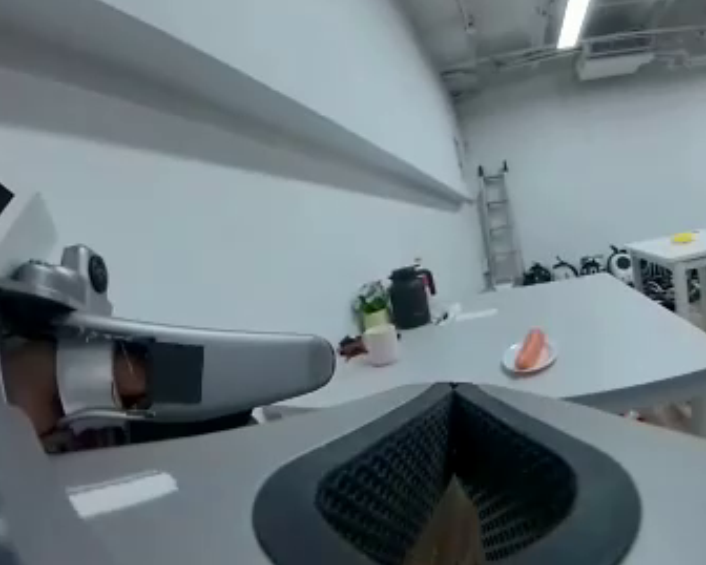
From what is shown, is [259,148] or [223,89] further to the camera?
[259,148]

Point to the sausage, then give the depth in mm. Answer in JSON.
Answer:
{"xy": [534, 349], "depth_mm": 603}

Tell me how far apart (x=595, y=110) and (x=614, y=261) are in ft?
6.727

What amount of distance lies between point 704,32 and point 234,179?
5.061m

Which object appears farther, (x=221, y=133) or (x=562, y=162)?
(x=562, y=162)

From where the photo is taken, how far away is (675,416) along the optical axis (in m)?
0.961

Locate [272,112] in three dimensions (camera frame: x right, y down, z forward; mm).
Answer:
(-244, -450, 823)

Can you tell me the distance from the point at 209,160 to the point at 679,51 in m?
4.751

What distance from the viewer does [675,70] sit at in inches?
83.84

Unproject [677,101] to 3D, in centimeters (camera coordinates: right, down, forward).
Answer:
(400.0, -221.5, 221.6)

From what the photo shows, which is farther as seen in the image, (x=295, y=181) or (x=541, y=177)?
(x=541, y=177)

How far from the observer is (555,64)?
2.996m

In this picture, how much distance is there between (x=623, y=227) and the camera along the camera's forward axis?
2.905m

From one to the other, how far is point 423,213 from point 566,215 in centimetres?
244.1

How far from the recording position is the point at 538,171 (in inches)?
132.46

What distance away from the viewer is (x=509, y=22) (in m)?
2.273

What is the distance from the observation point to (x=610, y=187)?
9.561 feet

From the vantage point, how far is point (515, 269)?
3693 millimetres
